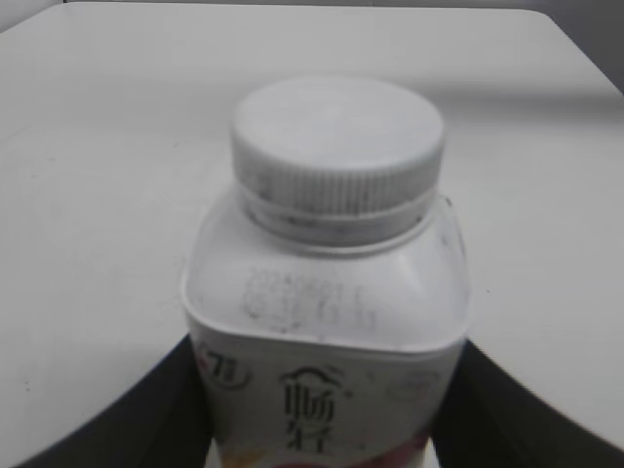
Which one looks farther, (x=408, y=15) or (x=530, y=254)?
(x=408, y=15)

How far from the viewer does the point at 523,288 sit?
0.214 metres

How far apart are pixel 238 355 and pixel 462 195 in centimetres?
21.7

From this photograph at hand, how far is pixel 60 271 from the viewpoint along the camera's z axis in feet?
0.735

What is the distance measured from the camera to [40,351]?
0.189 meters

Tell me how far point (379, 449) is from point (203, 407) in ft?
0.123

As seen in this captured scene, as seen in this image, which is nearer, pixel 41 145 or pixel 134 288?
pixel 134 288

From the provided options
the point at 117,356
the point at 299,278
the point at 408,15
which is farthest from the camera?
the point at 408,15

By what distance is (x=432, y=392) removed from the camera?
86mm

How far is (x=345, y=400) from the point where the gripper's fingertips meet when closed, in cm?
3.7

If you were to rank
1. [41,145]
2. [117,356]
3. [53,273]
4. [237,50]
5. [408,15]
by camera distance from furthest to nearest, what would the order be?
[408,15], [237,50], [41,145], [53,273], [117,356]

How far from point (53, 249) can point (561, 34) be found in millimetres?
504

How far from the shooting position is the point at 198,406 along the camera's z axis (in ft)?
0.326

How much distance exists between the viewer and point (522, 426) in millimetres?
75

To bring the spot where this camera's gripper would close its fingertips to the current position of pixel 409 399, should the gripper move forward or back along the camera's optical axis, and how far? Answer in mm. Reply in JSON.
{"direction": "back", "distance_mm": 37}

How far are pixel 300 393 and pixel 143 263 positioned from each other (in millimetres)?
165

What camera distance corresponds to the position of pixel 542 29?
51.0 centimetres

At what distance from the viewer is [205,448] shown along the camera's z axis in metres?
0.105

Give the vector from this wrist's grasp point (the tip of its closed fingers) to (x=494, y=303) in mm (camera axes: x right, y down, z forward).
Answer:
(75, 1, 86)

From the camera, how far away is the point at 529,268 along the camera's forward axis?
22.4 centimetres

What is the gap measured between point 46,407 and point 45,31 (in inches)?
18.41

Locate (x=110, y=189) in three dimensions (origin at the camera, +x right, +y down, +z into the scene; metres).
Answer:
(-0.116, -0.016, 0.278)

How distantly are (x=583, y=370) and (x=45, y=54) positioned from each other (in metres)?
0.495

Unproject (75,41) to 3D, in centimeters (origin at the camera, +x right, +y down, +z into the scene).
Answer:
(-23.7, -17.7, 48.4)

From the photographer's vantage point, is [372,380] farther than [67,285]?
No

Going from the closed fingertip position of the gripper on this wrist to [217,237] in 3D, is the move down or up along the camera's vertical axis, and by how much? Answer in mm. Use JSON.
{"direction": "up", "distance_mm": 32}

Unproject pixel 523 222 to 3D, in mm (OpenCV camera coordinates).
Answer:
(110, 2, 251)
